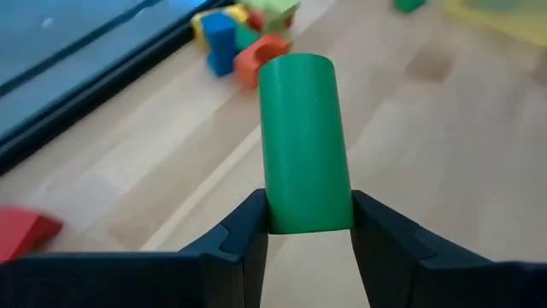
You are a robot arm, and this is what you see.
The green cylinder stays put; if you carried the red block at pixel 27,228 there, would you move it right or left across the image?
right
Relative to where the green cylinder is, is the red block at pixel 27,228 farther from the lens or closer to it?
farther
Is the 50 millimetres finger gap wide enough to fit the green cylinder? Yes or no?
yes
